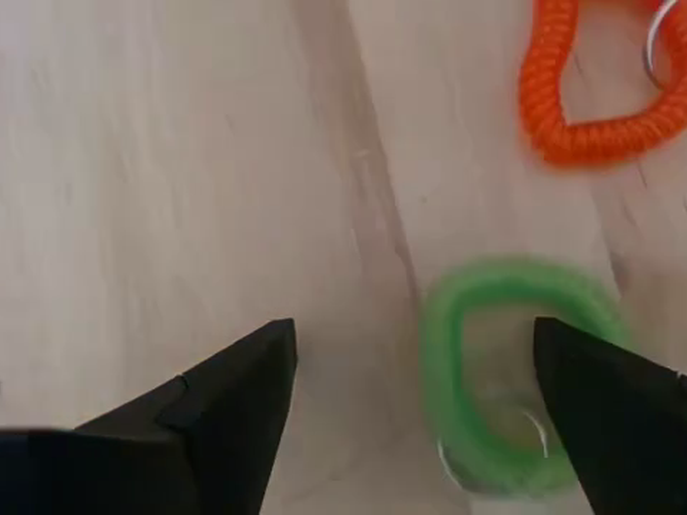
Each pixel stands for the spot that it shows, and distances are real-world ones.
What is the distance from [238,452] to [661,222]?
0.101m

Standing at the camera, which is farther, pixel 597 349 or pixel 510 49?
pixel 510 49

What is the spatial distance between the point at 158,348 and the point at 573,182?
0.345 ft

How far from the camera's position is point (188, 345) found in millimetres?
112

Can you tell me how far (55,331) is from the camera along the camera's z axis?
11.7cm

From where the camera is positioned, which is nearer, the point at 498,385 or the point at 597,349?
the point at 597,349

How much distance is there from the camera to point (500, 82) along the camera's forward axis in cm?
10.7

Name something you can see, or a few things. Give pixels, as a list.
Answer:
- orange loop band [613, 75]
- green loop band [520, 368]

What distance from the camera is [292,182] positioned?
112 millimetres

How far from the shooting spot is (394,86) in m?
0.110

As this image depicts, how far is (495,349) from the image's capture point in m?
0.104

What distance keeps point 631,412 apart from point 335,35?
3.98 inches

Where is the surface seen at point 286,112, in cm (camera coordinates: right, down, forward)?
(-1.3, -3.5, 11.3)

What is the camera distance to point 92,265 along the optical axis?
0.117 metres

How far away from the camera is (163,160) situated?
4.57 inches

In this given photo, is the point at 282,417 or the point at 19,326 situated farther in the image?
the point at 19,326

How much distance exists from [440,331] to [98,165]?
0.092m

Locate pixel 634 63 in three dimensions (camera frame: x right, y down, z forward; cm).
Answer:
(6.8, -4.5, 10.3)
